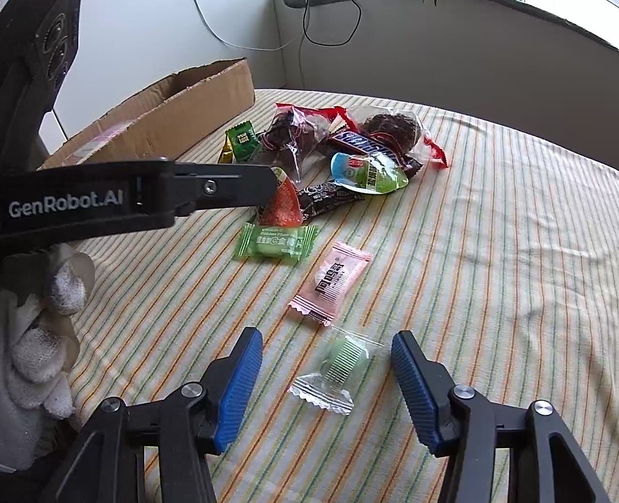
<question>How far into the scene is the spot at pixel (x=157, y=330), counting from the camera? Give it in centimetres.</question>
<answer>Around 13.9 cm.</answer>
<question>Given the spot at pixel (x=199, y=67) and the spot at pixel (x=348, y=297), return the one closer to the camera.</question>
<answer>The spot at pixel (x=348, y=297).</answer>
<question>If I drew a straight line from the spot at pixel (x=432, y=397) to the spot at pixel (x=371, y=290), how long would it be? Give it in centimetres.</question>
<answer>Around 7.4 cm.</answer>
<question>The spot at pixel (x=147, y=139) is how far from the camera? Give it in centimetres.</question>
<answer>Around 21.7 cm.</answer>
